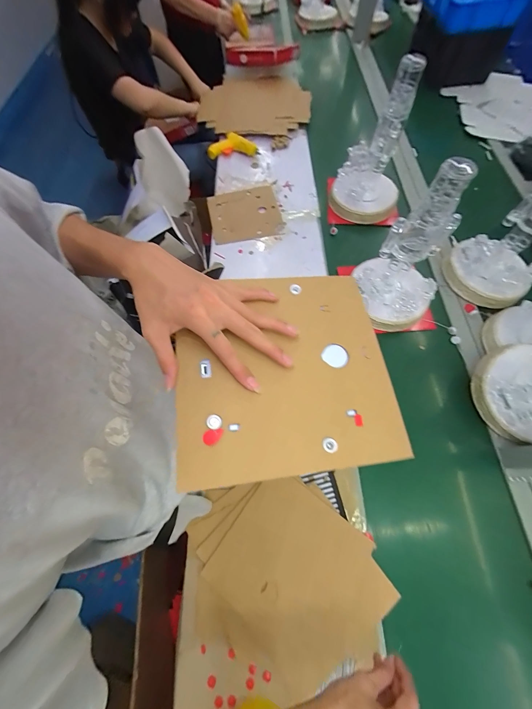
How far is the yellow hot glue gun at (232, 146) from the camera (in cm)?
101.6
